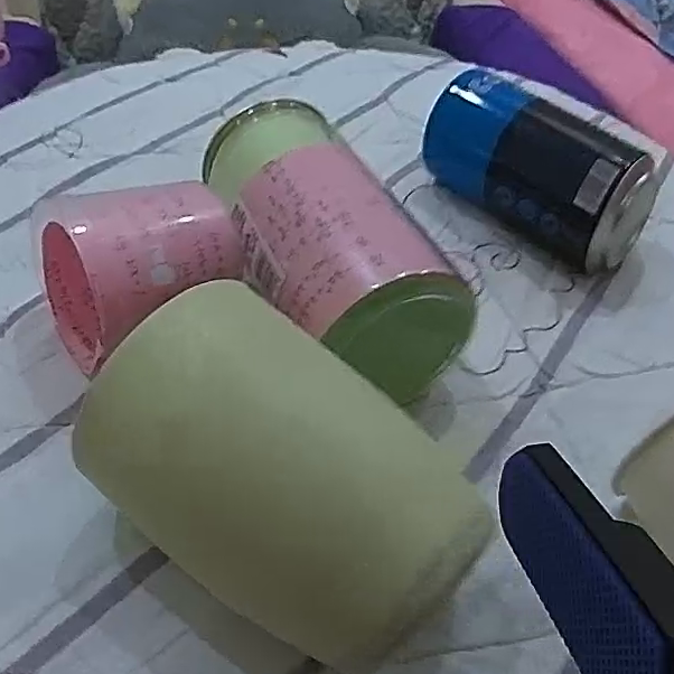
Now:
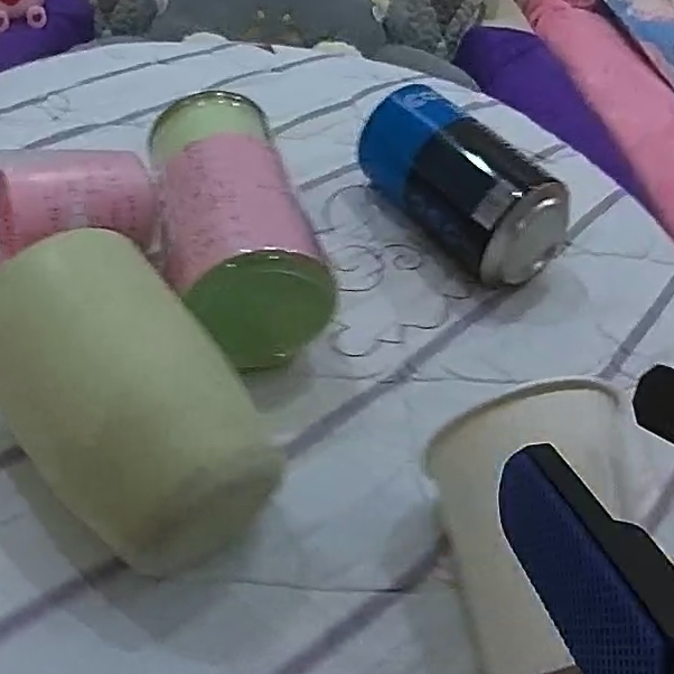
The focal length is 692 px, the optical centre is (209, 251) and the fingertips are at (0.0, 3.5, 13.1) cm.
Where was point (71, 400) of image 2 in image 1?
[253, 500]
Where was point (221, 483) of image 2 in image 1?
[459, 561]
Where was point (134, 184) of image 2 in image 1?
[215, 218]
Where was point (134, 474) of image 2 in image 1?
[358, 573]
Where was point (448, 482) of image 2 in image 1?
[647, 497]
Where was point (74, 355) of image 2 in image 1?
[245, 443]
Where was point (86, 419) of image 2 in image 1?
[279, 520]
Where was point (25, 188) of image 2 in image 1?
[91, 240]
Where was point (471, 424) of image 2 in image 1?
out of view
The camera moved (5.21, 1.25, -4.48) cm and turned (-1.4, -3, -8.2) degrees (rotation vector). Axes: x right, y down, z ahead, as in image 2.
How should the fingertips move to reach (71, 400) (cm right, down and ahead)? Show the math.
Match in image 1: (253, 500)
Lens distortion: small
With the camera's turn undone = (253, 500) rotated by (1.4, 3, 8.2) degrees = (254, 488)
Disparity in x = 254 − 71 = 183 px
Pixels from centre = 254 − 209 = 45 px
Depth = (focal length × move right − pixels from centre × move ahead) / disparity = (692 × 5.21 − 45 × (-4.48)) / 183 = (3605.32 − (-201.6)) / 183 = 3806.92 / 183 = 20.8 cm
Right of the camera ≈ -4.3 cm
Down from the camera ≈ 4.6 cm
From the fingertips = (right, down, depth) − fingertips = (-4.3, 4.6, 20.8) − (0.0, 3.5, 13.1) = (-4.3, 1.1, 7.7) cm
Is that point where the fingertips would close? no
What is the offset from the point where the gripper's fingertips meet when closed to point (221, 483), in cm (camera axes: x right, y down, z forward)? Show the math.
Match in image 1: (459, 561)
Lens distortion: too large to triangulate
Depth ≈ 18.7 cm
Right of the camera ≈ 0.3 cm
Down from the camera ≈ 6.5 cm
From the fingertips = (right, down, depth) − fingertips = (0.3, 6.5, 18.7) − (0.0, 3.5, 13.1) = (0.3, 3.0, 5.6) cm
Is that point where the fingertips would close? no
